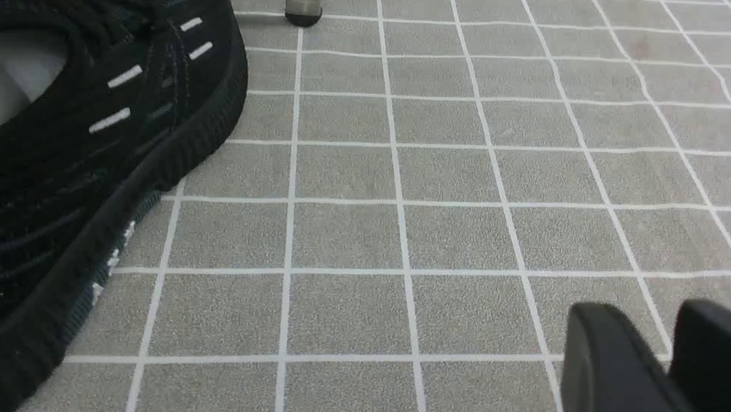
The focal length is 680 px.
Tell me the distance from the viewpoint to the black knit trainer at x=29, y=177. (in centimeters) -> Approximately 25.3 cm
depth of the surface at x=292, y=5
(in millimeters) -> Approximately 422 mm
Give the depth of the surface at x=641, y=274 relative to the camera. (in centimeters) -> Approximately 28.9 cm
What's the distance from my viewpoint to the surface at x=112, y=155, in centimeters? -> Approximately 27.6 cm
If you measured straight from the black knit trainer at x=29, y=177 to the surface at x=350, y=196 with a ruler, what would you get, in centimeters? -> Approximately 13.4 cm
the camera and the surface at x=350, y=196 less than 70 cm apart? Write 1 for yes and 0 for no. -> 1
